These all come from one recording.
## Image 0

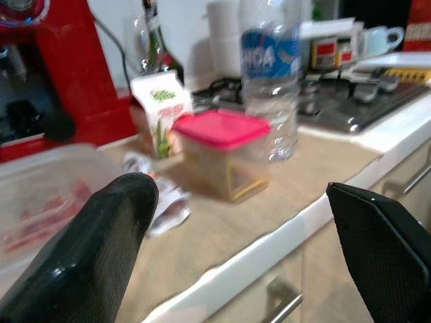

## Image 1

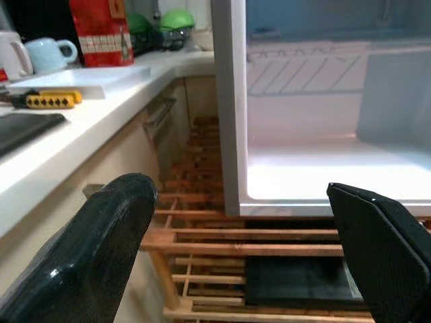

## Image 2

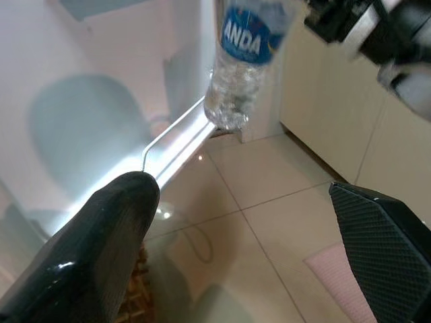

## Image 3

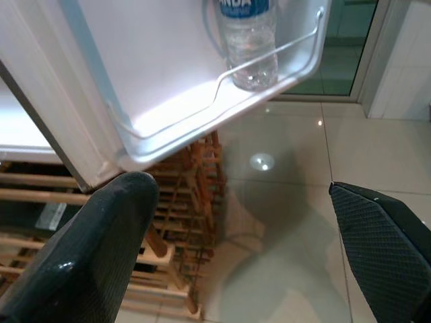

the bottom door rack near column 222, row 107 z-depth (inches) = 12.9
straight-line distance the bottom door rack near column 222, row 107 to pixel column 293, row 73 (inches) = 4.7
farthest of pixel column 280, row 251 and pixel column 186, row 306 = pixel column 280, row 251
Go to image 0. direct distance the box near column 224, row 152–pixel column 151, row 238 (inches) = 3.8
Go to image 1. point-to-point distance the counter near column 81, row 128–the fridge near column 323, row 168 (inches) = 15.0
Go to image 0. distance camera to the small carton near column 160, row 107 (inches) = 14.0
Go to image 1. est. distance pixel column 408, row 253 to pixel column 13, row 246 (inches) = 12.4
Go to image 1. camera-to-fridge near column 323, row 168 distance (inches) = 18.5
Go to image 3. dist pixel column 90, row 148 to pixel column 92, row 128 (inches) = 1.2
